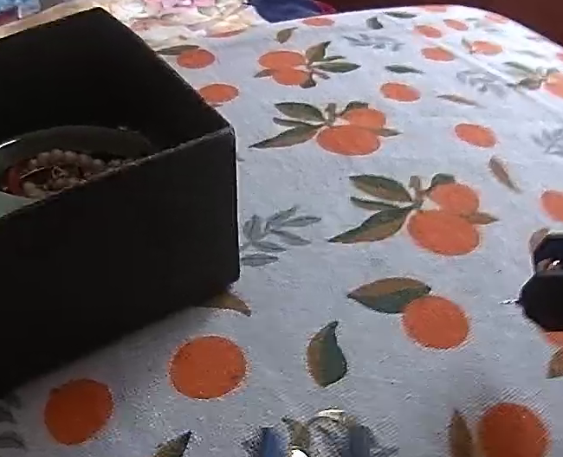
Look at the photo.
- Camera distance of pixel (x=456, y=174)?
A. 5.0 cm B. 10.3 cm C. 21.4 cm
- C
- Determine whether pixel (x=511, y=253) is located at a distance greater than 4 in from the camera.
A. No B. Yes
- B
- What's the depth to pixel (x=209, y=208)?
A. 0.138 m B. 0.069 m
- A
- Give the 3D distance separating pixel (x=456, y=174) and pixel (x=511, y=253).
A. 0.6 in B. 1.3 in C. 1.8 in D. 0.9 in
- C
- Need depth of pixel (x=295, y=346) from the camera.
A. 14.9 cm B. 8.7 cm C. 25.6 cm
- A
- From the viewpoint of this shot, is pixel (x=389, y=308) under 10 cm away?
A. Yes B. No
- B
